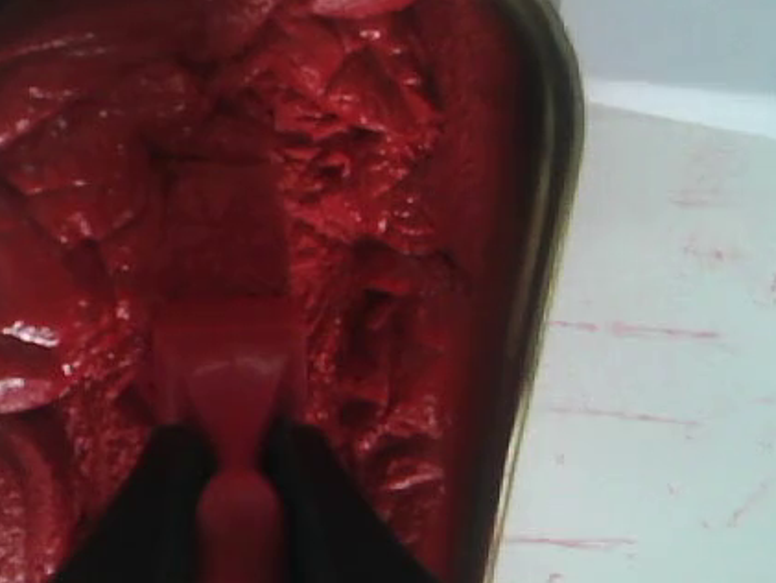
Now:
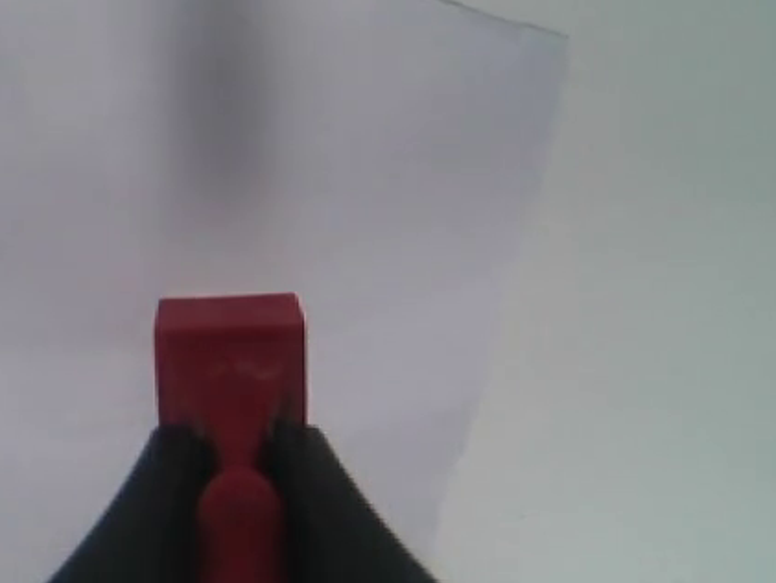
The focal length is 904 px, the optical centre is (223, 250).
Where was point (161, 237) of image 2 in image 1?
out of view
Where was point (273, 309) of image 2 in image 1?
moved
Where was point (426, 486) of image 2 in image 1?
out of view
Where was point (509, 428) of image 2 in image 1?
out of view
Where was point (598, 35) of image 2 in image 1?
out of view
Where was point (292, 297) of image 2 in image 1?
moved
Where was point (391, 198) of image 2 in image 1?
out of view
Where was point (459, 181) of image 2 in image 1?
out of view
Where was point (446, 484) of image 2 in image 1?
out of view
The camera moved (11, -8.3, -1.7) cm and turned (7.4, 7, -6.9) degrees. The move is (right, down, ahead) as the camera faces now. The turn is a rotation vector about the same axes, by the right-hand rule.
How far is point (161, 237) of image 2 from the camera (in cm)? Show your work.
Same point in image 1: out of view, so can't triangulate
Depth ≈ 16.9 cm
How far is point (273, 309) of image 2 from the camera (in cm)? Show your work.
Same point in image 1: it moved, so can't triangulate
Depth ≈ 12.6 cm
